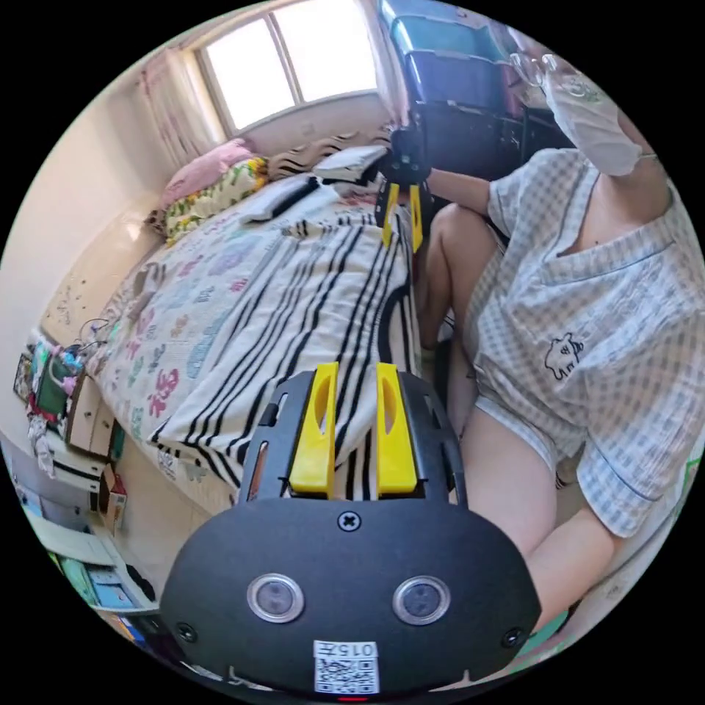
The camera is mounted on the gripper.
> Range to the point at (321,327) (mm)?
288mm, roughly.
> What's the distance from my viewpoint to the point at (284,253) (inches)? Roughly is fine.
Roughly 17in.
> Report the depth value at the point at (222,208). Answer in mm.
Approximately 1011mm.
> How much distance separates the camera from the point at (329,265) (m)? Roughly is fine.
The camera is 0.36m from the point at (329,265).
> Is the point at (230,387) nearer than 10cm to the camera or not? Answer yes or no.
no
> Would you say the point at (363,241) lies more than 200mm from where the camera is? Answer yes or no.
yes
